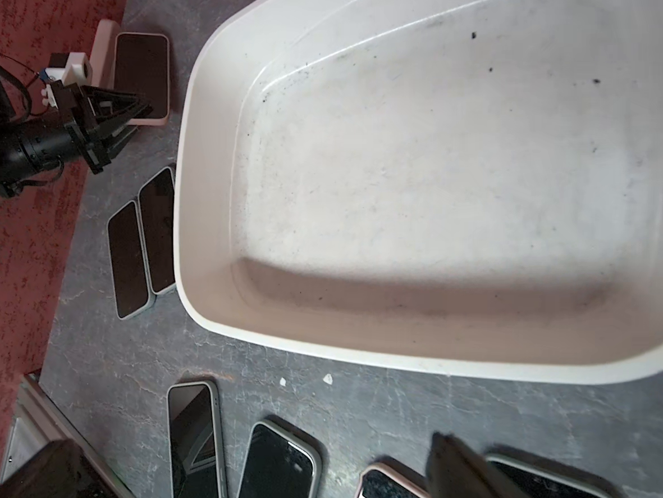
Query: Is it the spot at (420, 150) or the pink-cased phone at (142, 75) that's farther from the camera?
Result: The pink-cased phone at (142, 75).
